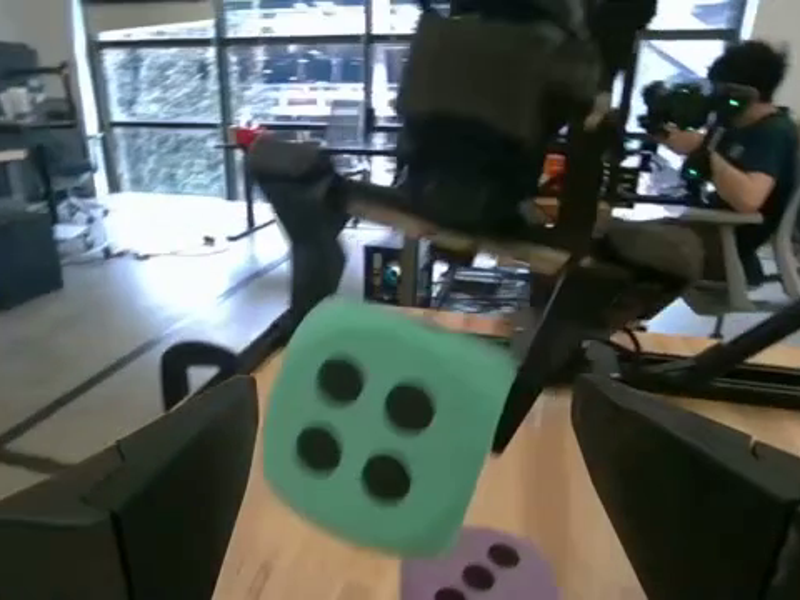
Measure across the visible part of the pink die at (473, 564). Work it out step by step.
True size ≈ 7.6 cm
Edges: (402, 564), (547, 564)
Size in pixels = 547 − 402 = 145 px
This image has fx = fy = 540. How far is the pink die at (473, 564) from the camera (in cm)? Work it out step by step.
Distance = focal length × true size / size in pixels = 540 × 7.6 / 145 = 28.3 cm
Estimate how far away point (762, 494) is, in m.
0.062
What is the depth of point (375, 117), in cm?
472.3
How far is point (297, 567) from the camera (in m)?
0.381
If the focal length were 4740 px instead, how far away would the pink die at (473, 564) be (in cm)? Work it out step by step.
Distance = focal length × true size / size in pixels = 4740 × 7.6 / 145 = 248.4 cm
